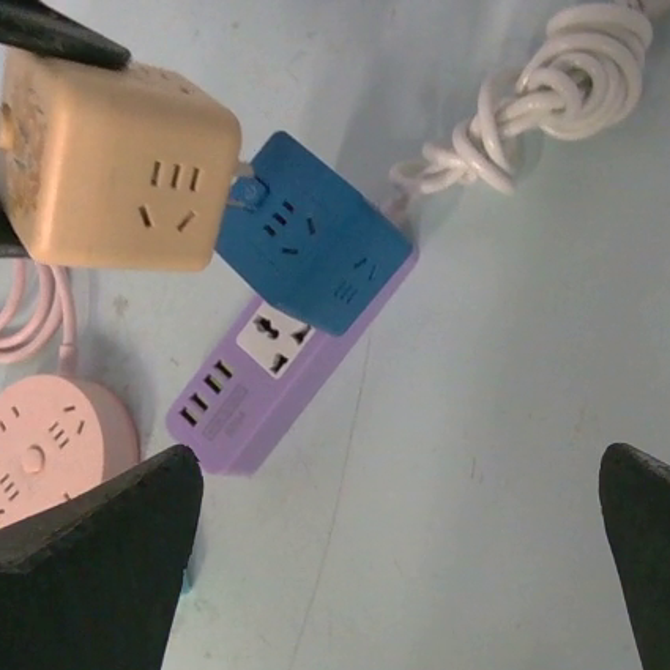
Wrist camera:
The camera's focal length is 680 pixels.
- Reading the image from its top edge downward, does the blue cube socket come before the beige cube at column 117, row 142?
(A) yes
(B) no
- B
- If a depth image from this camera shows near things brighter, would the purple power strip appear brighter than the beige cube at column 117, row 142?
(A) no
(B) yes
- A
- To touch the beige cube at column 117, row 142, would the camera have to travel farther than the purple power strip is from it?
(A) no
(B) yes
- A
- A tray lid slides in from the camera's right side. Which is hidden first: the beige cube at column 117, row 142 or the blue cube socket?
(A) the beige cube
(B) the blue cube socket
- B
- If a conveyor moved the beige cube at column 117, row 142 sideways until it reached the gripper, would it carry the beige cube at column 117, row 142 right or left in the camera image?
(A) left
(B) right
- B
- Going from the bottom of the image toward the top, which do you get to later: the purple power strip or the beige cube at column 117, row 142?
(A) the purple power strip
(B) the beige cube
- B
